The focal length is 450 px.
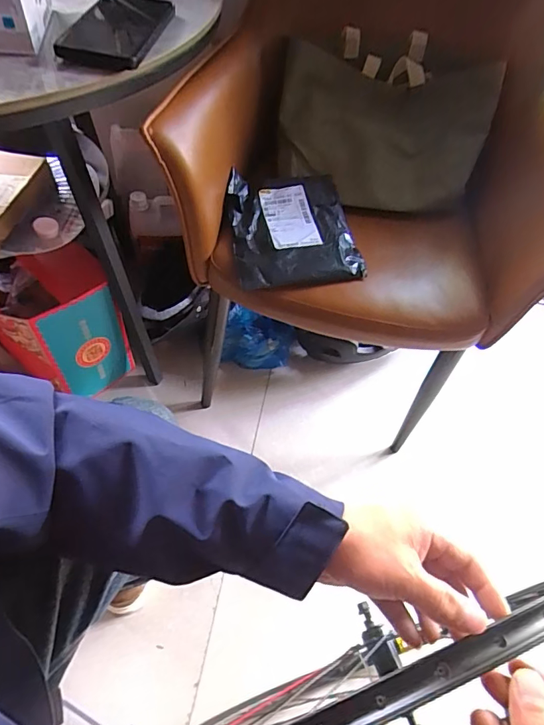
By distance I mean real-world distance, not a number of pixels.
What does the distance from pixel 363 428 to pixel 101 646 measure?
2.130 ft

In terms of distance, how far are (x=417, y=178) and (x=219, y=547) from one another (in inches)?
26.39

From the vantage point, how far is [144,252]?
3.771 feet

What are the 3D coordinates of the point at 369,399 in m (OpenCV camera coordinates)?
(0.229, 0.088, 1.054)

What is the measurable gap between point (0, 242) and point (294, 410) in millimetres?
652

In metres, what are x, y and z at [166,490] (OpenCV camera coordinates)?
(-0.073, 0.089, 0.311)

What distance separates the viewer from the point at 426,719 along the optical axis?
0.702 metres

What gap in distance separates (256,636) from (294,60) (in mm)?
926

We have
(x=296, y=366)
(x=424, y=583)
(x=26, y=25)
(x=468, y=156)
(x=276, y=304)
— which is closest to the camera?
(x=424, y=583)

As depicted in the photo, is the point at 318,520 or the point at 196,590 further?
the point at 196,590

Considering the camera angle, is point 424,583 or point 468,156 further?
point 468,156

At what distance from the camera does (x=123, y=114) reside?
91.7 centimetres

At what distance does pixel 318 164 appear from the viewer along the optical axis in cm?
73.6

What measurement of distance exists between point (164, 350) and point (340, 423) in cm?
46.0

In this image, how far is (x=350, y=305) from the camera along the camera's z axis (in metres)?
0.653

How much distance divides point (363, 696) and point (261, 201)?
62.4 centimetres

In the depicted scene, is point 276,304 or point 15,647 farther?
point 276,304

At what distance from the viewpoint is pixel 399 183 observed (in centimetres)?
74.3

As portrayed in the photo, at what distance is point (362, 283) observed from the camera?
0.659 metres

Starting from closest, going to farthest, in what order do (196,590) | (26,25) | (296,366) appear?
(26,25), (196,590), (296,366)

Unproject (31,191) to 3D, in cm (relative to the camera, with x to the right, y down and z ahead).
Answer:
(-37.5, -26.7, 69.9)

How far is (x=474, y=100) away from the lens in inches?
27.42

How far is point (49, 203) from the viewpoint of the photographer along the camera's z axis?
715 millimetres
